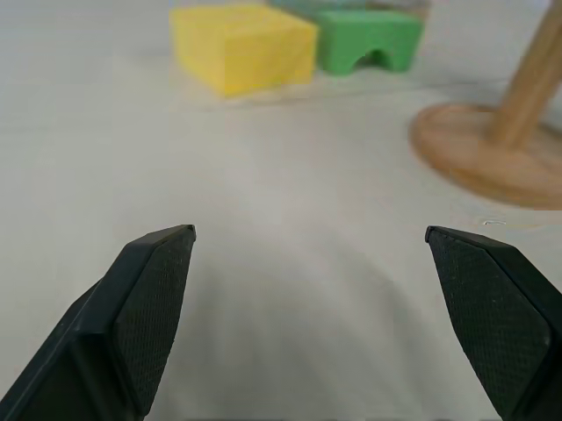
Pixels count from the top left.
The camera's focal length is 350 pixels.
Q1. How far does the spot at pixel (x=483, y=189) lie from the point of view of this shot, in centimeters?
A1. Estimated at 21.8cm.

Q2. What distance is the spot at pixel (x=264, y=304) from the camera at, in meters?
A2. Roughly 0.142m.

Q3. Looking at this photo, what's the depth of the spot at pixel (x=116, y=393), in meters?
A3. I'd estimate 0.062m.

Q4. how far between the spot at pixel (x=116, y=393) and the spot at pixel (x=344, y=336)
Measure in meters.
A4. Around 0.093m, point to point.

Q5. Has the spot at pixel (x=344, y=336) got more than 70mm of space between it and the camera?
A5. Yes

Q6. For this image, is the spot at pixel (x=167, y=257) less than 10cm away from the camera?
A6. Yes

